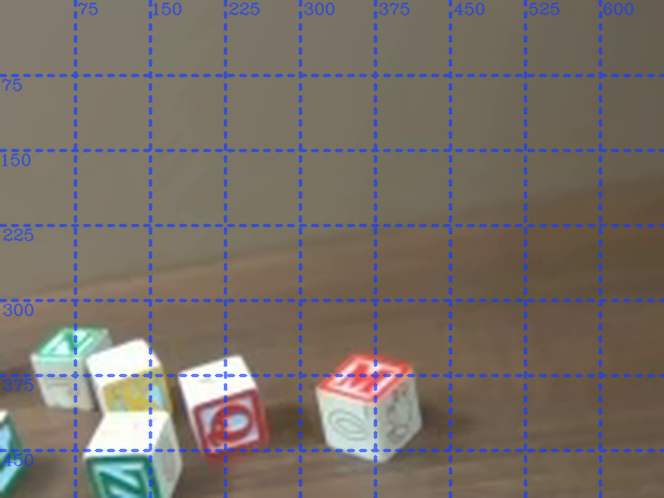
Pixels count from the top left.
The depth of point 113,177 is 60.4cm.
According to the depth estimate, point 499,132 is 60.8cm from the camera.
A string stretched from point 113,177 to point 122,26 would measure 8.9cm.
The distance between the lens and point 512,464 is 40.8cm.
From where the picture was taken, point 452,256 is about 57.6cm away.
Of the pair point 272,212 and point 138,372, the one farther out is point 272,212.
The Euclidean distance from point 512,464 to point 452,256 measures 18.6cm.
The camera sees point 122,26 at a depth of 56.8cm.
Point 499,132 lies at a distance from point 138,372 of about 26.5cm.
